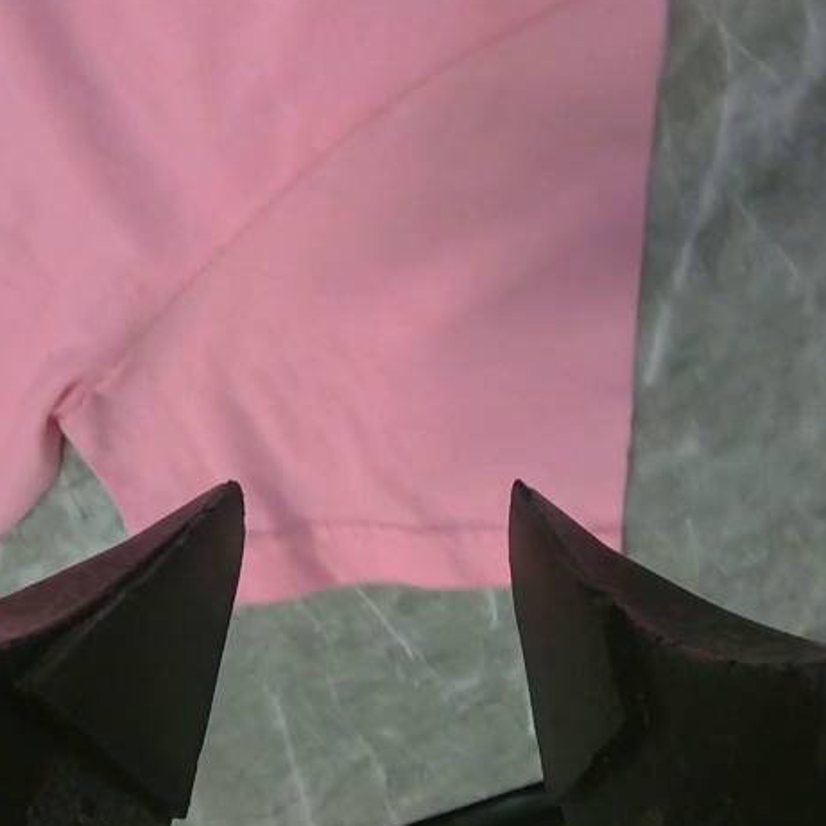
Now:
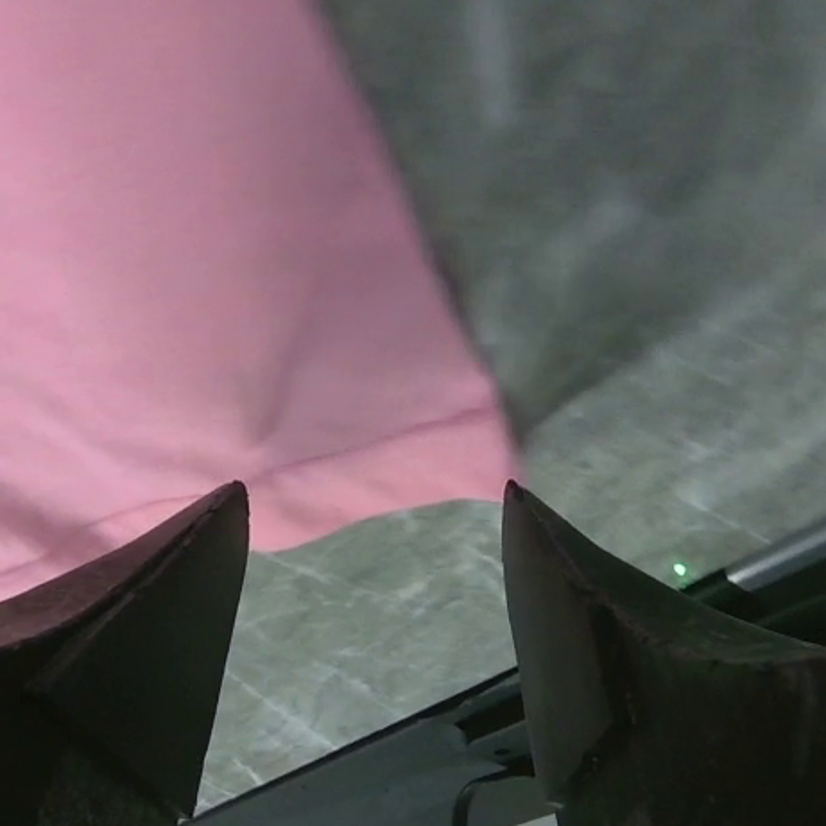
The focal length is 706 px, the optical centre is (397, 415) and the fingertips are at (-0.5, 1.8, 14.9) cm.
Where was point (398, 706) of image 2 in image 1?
[399, 811]
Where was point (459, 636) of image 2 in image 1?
[480, 743]
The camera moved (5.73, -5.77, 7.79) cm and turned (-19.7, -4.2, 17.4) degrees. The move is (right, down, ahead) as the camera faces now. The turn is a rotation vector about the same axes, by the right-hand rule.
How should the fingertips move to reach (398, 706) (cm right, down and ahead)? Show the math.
In image 1: (399, 811)
Lens distortion: small
Corrected for the turn = (399, 811) rotated by (19.7, 4.2, -17.4) degrees = (519, 516)
Disparity in y = 516 - 706 = -190 px
Pixels from centre = 516 - 415 = 101 px
Depth = (focal length * move down - pixels from centre * move ahead) / disparity = (706 * (-5.77) - 101 * 7.79) / (-190) = (-4073.62 - 786.79) / (-190) = -4860.41 / (-190) = 25.6 cm
Right of the camera = (x - centre x) * depth / focal length = (398 - 397) * 25.6 / 706 = 0.0 cm
Down from the camera = (y - centre y) * depth / focal length = (706 - 415) * 25.6 / 706 = 10.6 cm
Offset = (right, down, depth) - fingertips = (0.0, 10.6, 25.6) - (-0.5, 1.8, 14.9) = (0.5, 8.8, 10.7) cm
Between the fingers? no
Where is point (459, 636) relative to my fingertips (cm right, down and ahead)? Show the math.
In image 1: (480, 743)
Lens distortion: small
Corrected for the turn = (480, 743) rotated by (19.7, 4.2, -17.4) degrees = (577, 442)
Disparity in y = 442 - 636 = -194 px
Pixels from centre = 442 - 415 = 27 px
Depth = (focal length * move down - pixels from centre * move ahead) / disparity = (706 * (-5.77) - 27 * 7.79) / (-194) = (-4073.62 - 210.33) / (-194) = -4283.95 / (-194) = 22.1 cm
Right of the camera = (x - centre x) * depth / focal length = (459 - 397) * 22.1 / 706 = 1.9 cm
Down from the camera = (y - centre y) * depth / focal length = (636 - 415) * 22.1 / 706 = 6.9 cm
Offset = (right, down, depth) - fingertips = (1.9, 6.9, 22.1) - (-0.5, 1.8, 14.9) = (2.4, 5.1, 7.2) cm
Between the fingers? no
